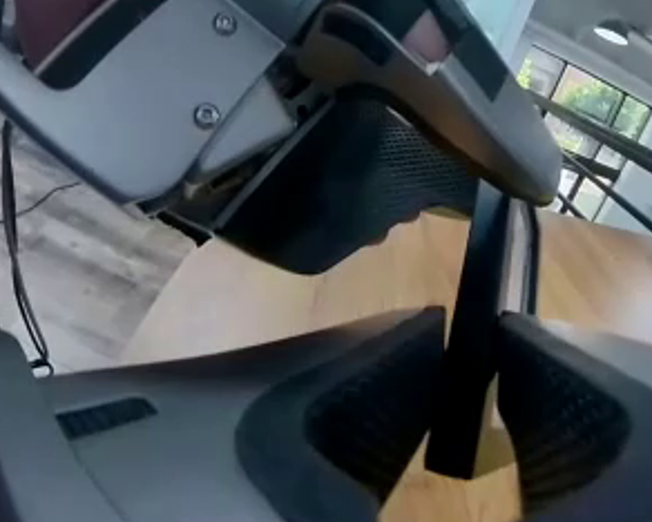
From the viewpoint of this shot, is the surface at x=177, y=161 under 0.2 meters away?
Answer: yes
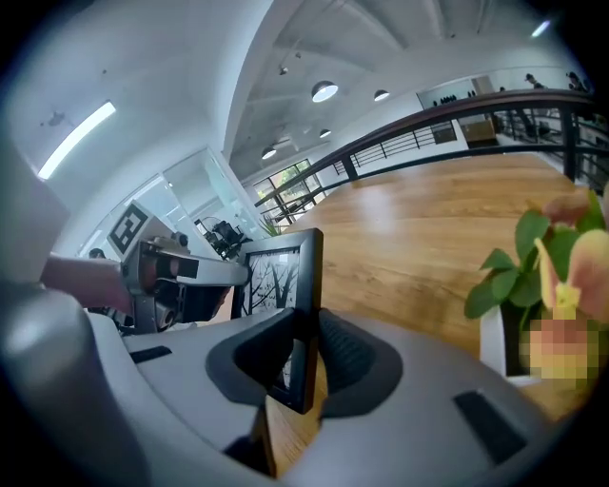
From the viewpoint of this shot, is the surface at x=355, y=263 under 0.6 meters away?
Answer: yes
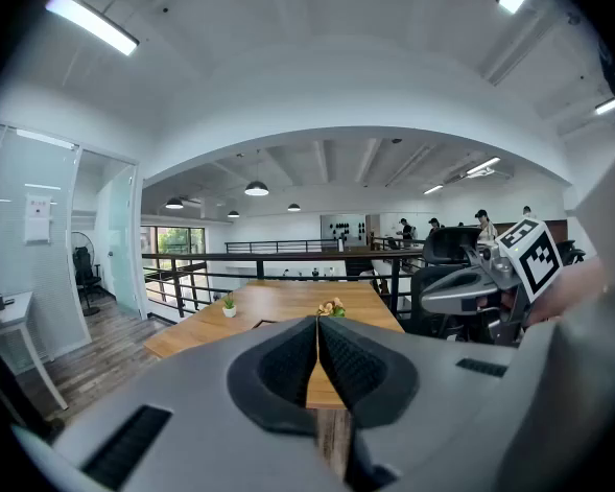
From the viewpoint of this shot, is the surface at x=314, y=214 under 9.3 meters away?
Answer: yes
